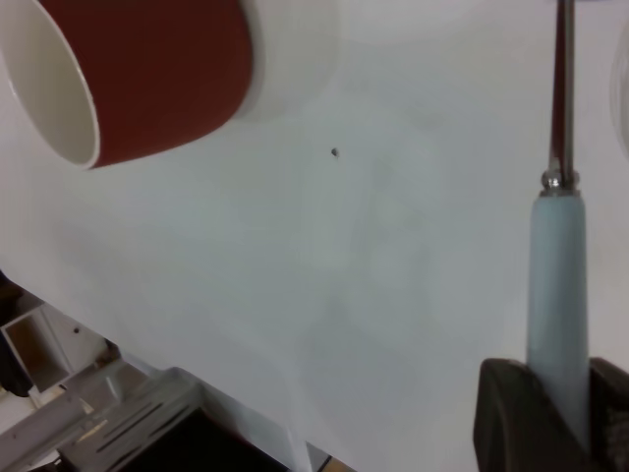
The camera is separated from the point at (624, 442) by eleven centimetres.
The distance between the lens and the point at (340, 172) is twenty-nine centimetres.
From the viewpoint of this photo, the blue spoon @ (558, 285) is twelve centimetres away.
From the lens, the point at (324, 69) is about twenty-seven centimetres away.
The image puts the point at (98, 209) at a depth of fifty-one centimetres.
